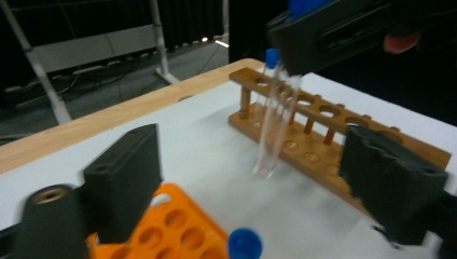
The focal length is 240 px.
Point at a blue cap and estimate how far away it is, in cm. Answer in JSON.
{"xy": [245, 243], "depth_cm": 10.7}
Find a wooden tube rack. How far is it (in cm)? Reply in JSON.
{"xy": [312, 151], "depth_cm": 30.0}
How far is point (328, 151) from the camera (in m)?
0.300
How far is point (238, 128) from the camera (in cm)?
35.2
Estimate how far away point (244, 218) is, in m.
0.243
